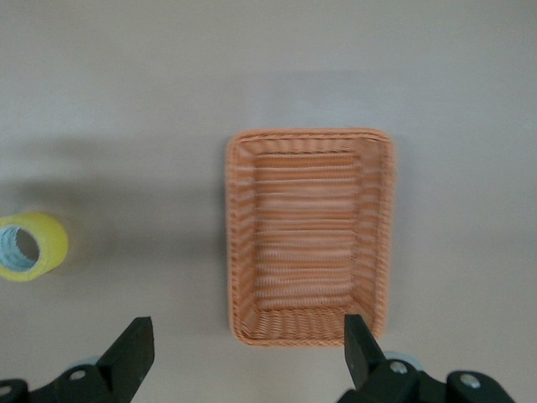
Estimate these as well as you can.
TCP correction for the basket at 308,191: right 76 mm, up 36 mm
fingertips to the basket at 308,191 along approach axis: 375 mm
